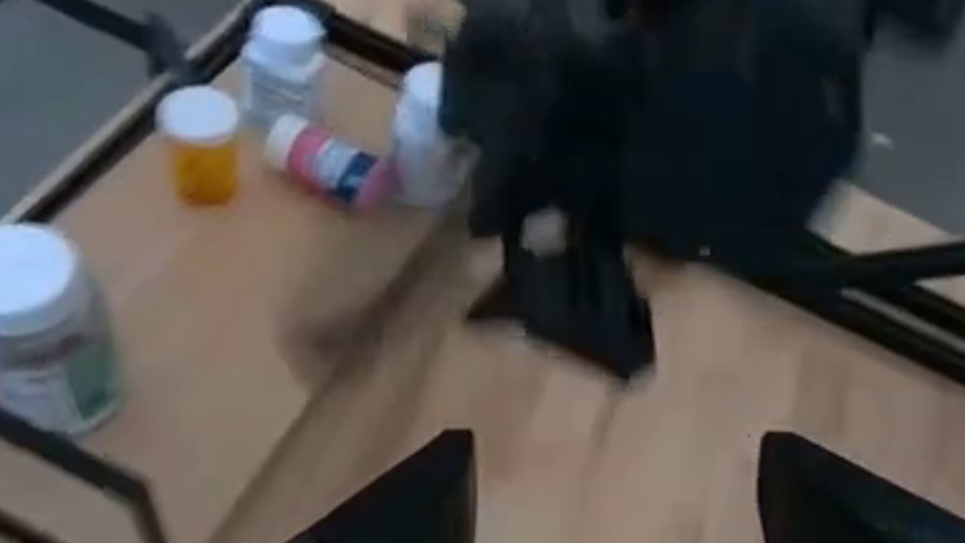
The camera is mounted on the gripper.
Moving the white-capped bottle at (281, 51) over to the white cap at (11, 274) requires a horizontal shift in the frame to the left.
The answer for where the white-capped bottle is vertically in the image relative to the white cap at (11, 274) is up.
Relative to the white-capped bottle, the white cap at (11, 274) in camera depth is closer.
